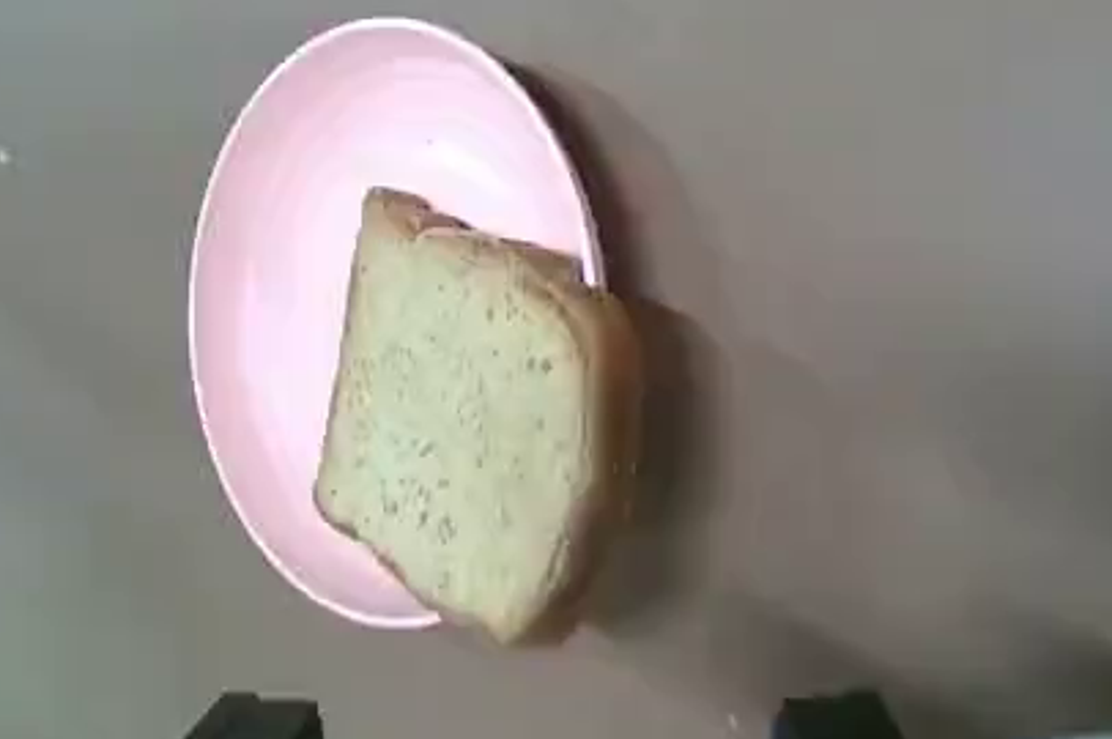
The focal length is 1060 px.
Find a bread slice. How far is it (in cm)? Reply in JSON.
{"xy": [483, 425], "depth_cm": 29.4}
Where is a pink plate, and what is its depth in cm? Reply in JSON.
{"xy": [390, 102], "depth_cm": 36.0}
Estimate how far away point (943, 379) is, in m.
0.27
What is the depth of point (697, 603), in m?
0.31
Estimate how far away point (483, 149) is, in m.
0.34
